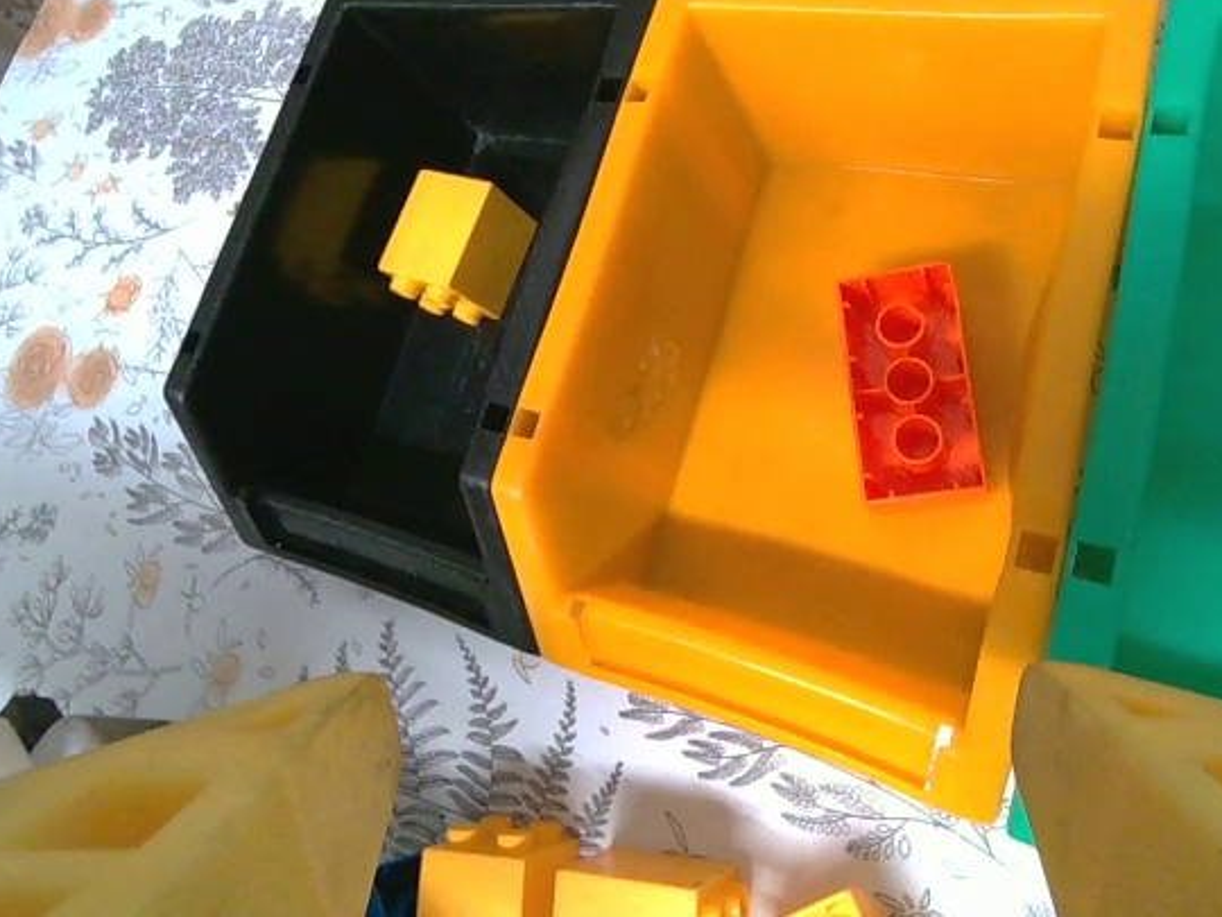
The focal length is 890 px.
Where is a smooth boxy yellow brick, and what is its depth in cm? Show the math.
Pixel: (621, 881)
Edge pixels: (557, 883), (741, 883)
Span in pixels = 741 − 557 = 184 px
Physical span ≈ 4.7 cm
Distance = focal length × physical span ÷ span in pixels = 890 × 4.7 ÷ 184 = 22.7 cm
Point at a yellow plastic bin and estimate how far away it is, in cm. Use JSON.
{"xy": [815, 134], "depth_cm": 26.4}
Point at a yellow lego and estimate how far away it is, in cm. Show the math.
Pixel: (458, 243)
Edge pixels: (430, 310), (483, 182)
Span in pixels = √((483 − 430)² + (310 − 182)²) = 139 px
Physical span ≈ 4.6 cm
Distance = focal length × physical span ÷ span in pixels = 890 × 4.6 ÷ 139 = 29.5 cm
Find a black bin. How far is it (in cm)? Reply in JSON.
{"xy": [342, 413], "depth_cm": 30.5}
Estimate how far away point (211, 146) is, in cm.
40.5
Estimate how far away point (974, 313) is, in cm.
25.3
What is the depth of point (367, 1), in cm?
27.2
